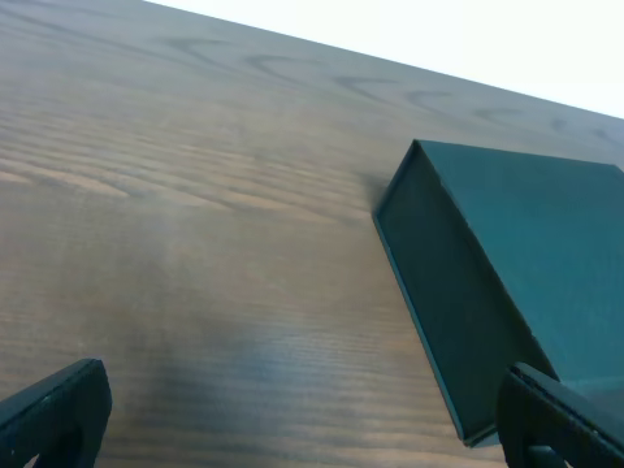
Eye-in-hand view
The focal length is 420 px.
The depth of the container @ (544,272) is 24.0cm.
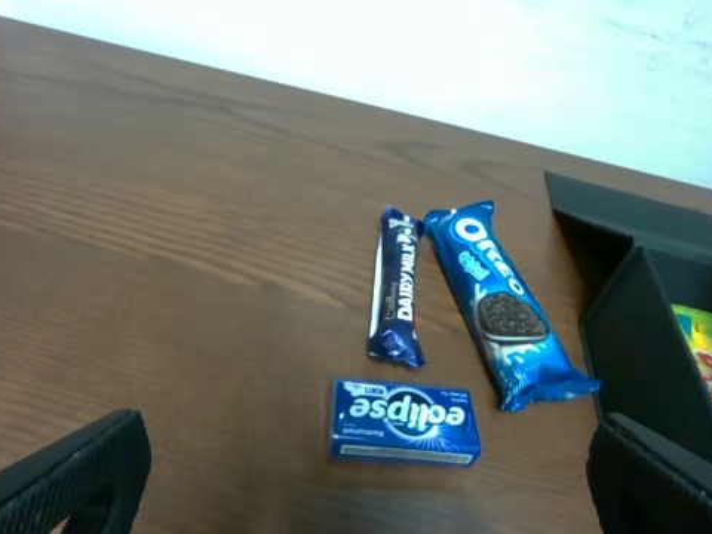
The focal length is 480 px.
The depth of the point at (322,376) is 28.5cm.
